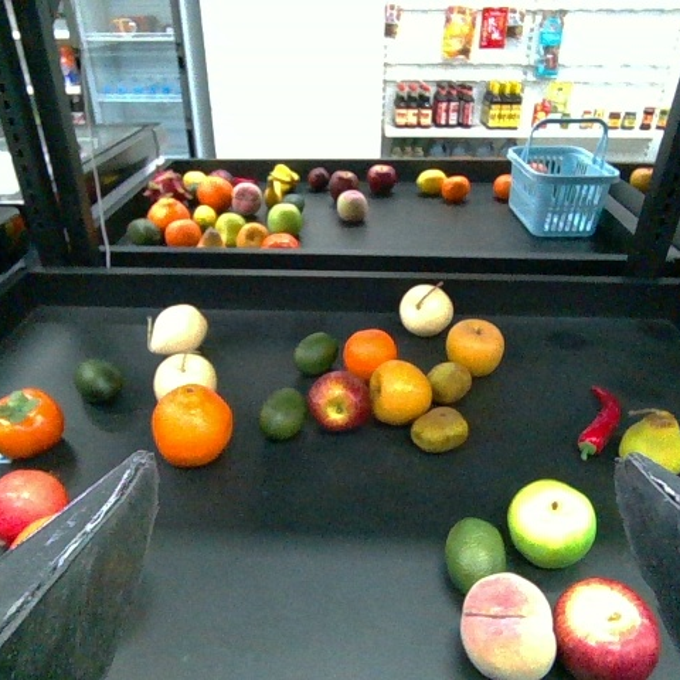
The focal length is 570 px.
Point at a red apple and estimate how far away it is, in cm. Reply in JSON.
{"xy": [339, 401], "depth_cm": 71.4}
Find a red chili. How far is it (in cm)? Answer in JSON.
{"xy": [601, 420], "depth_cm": 73.1}
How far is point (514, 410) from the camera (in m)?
0.780
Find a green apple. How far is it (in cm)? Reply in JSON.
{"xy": [551, 523], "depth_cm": 54.0}
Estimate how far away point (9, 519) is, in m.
0.544
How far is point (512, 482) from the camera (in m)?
0.665
